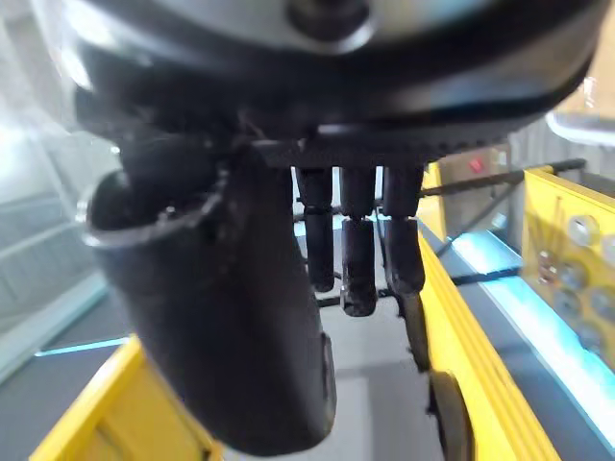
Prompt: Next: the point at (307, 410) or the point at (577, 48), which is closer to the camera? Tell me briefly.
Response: Going with the point at (577, 48).

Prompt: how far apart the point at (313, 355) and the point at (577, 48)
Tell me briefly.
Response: About 9.0 cm.

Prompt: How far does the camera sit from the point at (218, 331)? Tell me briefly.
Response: Maybe 6.1 cm.

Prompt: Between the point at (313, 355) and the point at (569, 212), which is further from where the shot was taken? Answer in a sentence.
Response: The point at (569, 212) is deeper.

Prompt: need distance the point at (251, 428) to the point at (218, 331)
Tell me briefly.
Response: 2.8 cm

